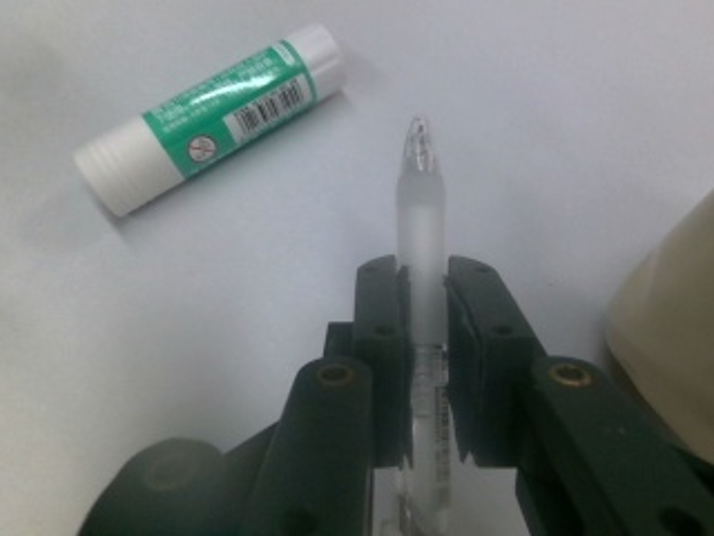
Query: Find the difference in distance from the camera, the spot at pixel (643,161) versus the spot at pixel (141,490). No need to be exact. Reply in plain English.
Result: Relative to the camera, the spot at pixel (643,161) is deeper than the spot at pixel (141,490) by 11 cm.
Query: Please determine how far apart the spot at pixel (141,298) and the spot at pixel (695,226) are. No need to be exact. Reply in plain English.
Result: The Euclidean distance from the spot at pixel (141,298) to the spot at pixel (695,226) measures 16 cm.
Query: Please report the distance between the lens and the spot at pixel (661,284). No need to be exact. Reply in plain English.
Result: The range from the camera to the spot at pixel (661,284) is 10 cm.
